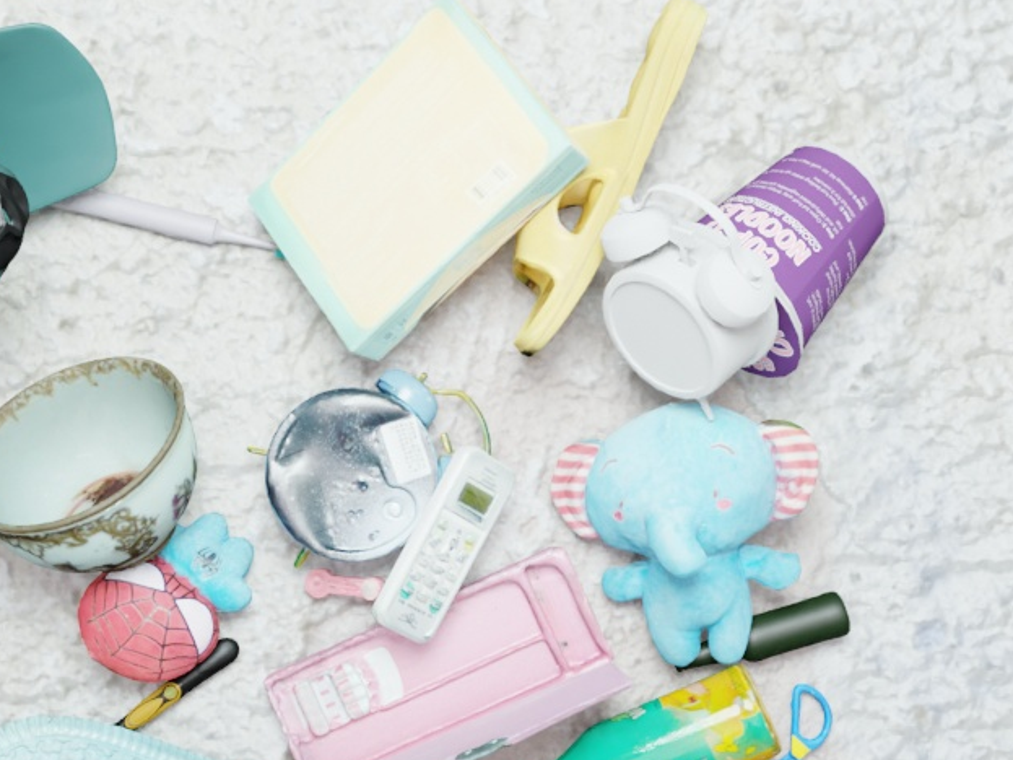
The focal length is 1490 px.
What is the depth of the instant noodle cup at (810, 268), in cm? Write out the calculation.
Opposite edges: (867, 179), (746, 371)
Real span ≈ 15.2 cm
Span in the image = √((867 - 746)² + (371 - 179)²) = 227 px
Distance from the camera = focal length × real span / span in the image = 1490 × 15.2 / 227 = 99.8 cm
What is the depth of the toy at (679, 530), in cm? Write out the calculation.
Opposite edges: (550, 486), (815, 486)
Real span ≈ 17.8 cm
Span in the image = 815 - 550 = 265 px
Distance from the camera = focal length × real span / span in the image = 1490 × 17.8 / 265 = 100.1 cm
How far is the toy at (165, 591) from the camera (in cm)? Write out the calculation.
Opposite edges: (87, 651), (253, 548)
Real span ≈ 13.4 cm
Span in the image = √((253 - 87)² + (651 - 548)²) = 195 px
Distance from the camera = focal length × real span / span in the image = 1490 × 13.4 / 195 = 102.4 cm
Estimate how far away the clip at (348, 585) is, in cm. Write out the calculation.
Opposite edges: (303, 583), (382, 587)
Real span ≈ 5.5 cm
Span in the image = √((382 - 303)² + (587 - 583)²) = 79 px
Distance from the camera = focal length × real span / span in the image = 1490 × 5.5 / 79 = 103.7 cm
